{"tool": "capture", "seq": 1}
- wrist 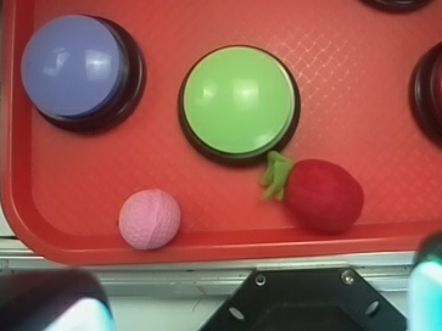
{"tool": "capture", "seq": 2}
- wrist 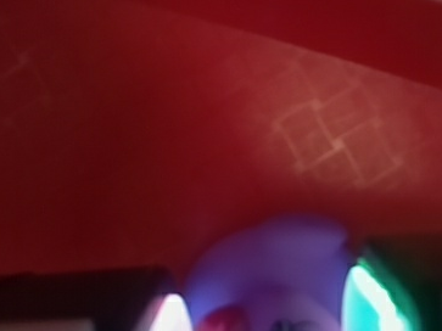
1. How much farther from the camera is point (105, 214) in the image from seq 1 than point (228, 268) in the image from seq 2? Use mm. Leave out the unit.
245
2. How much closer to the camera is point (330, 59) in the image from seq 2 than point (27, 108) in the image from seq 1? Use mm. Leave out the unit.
245
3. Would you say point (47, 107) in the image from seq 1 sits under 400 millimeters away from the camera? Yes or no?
Yes
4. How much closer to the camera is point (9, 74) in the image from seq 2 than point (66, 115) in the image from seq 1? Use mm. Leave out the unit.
211
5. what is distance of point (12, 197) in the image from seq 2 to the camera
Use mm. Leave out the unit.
73
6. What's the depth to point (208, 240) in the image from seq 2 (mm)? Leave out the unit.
72
